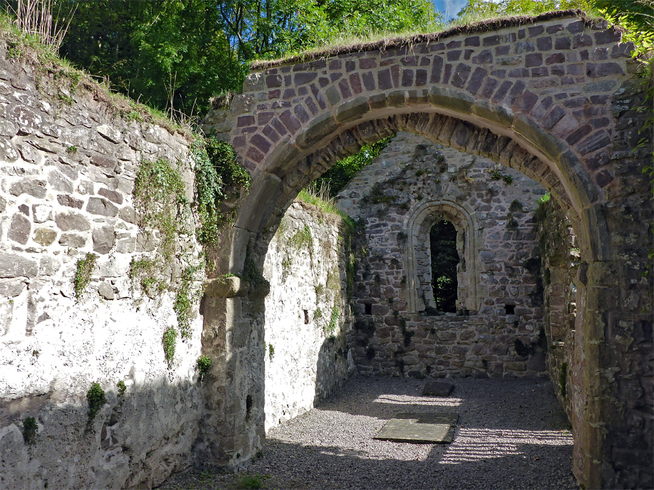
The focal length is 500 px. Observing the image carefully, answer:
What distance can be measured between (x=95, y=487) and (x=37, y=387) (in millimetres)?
1009

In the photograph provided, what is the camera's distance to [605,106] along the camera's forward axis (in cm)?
446

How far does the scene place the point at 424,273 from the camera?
11.1 m

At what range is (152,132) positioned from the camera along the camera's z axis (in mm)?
4613

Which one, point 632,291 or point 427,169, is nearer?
point 632,291

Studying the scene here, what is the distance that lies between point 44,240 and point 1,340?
719 millimetres

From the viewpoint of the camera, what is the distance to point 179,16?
40.5 feet

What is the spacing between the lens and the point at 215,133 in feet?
18.4

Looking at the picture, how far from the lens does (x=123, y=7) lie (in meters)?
12.2

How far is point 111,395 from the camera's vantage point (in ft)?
13.0

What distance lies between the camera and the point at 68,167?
3684 mm

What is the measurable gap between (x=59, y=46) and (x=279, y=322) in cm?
455

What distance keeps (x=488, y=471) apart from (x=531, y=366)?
5.20 m

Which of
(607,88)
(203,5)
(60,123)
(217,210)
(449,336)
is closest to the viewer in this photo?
(60,123)

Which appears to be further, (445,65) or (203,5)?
(203,5)

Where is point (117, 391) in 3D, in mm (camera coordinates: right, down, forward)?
(-1681, 1176, 4031)

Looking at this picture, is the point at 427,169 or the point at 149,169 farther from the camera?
the point at 427,169

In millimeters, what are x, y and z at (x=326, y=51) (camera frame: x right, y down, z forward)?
(-9, -2023, 5246)

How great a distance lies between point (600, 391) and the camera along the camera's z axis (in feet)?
13.8

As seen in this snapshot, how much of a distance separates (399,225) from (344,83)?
6.22 metres

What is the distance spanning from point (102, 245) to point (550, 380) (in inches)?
326

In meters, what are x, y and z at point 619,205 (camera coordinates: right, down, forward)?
(2.50, -0.34, 4.30)

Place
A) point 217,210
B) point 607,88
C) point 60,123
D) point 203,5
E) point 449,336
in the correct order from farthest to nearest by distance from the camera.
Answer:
point 203,5, point 449,336, point 217,210, point 607,88, point 60,123
